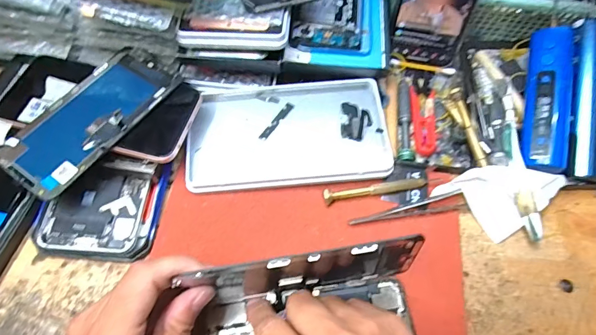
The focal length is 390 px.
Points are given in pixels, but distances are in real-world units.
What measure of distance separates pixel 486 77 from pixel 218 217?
1.034 feet

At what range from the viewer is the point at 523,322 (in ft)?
1.022

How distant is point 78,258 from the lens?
1.058 feet

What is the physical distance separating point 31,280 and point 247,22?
276mm

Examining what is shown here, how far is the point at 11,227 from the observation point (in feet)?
1.043

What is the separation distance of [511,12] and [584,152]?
0.527 feet

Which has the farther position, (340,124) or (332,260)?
(340,124)

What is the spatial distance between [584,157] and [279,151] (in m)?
0.273

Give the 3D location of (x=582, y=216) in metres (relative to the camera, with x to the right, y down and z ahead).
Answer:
(0.259, 0.044, 0.356)

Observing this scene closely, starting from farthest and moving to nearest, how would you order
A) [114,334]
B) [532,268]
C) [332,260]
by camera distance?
[532,268]
[332,260]
[114,334]

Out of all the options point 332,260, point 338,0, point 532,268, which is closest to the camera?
point 332,260

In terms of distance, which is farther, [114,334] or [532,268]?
[532,268]

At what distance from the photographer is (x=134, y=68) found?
0.363 m

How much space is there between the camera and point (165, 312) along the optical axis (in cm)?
24.3

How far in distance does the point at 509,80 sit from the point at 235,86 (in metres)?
0.276

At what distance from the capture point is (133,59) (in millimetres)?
371

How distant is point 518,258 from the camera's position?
335 mm

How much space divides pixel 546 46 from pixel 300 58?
0.223 m

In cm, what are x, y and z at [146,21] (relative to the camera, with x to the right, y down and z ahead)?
(-12.5, -12.0, 32.3)

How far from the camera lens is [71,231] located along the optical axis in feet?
1.056

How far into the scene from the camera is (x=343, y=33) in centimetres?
38.3

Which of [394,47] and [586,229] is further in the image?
[394,47]

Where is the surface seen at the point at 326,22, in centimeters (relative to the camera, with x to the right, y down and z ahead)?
(2.8, -14.2, 38.5)
